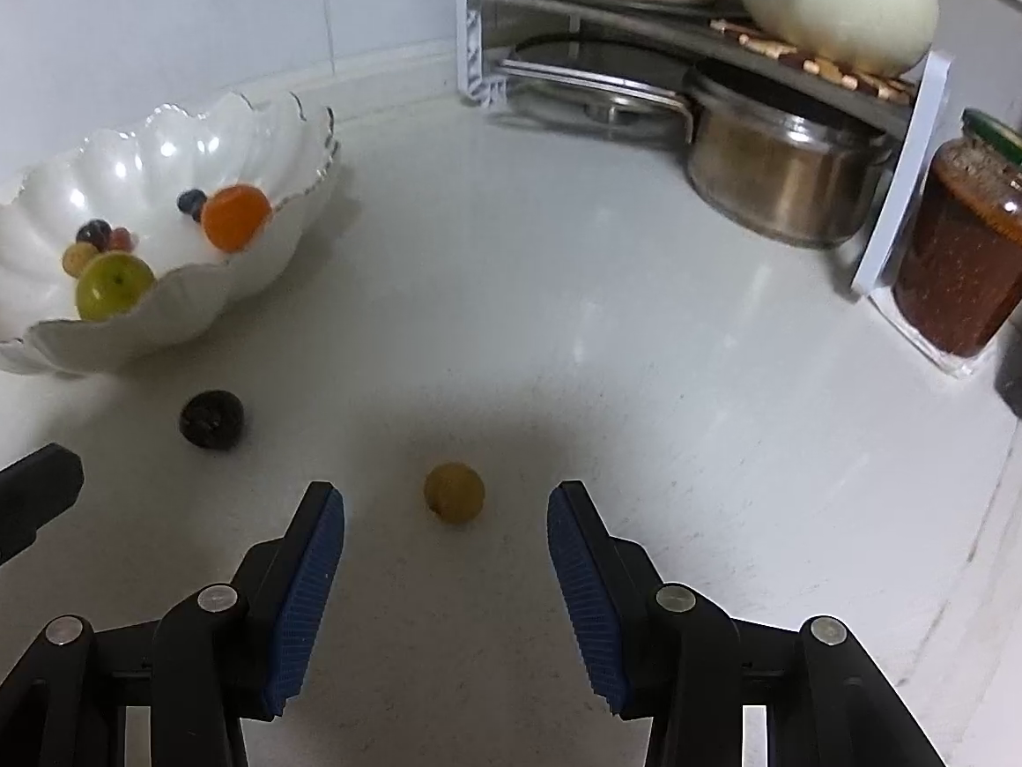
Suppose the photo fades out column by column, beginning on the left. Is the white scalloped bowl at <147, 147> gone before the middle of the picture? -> yes
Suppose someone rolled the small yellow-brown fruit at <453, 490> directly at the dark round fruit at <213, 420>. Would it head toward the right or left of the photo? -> left
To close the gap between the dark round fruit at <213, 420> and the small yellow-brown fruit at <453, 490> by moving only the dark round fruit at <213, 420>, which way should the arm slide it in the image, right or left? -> right
